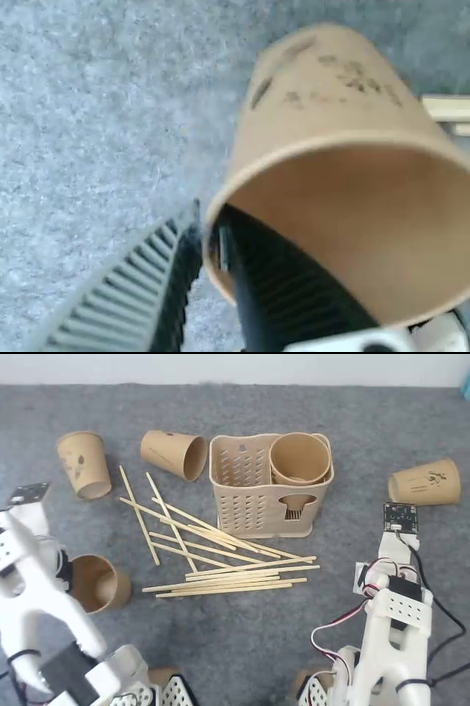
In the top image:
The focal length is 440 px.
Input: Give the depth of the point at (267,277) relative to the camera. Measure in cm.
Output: 9.9 centimetres.
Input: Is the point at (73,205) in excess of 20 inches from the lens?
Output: no
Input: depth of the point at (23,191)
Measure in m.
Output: I'd say 0.199 metres.
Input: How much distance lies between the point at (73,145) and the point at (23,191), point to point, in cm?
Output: Just about 3.3 centimetres.
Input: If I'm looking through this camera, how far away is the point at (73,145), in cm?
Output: 18.9 centimetres or so.
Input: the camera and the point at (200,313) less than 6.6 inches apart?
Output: no
